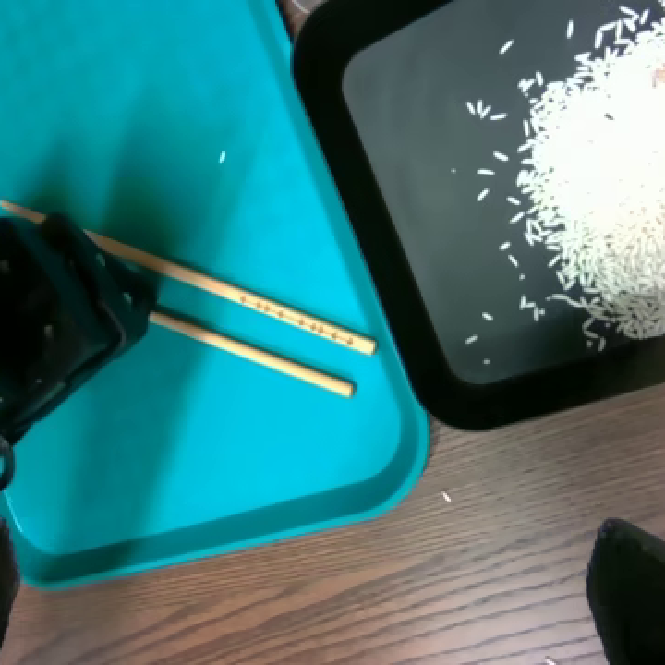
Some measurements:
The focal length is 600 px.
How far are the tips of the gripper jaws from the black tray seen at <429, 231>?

approx. 208 millimeters

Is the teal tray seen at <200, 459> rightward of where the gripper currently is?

no

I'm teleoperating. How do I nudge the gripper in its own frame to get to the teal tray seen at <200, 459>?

57 millimeters to the left; 136 millimeters down; 206 millimeters forward

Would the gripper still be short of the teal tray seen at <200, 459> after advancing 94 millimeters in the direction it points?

yes

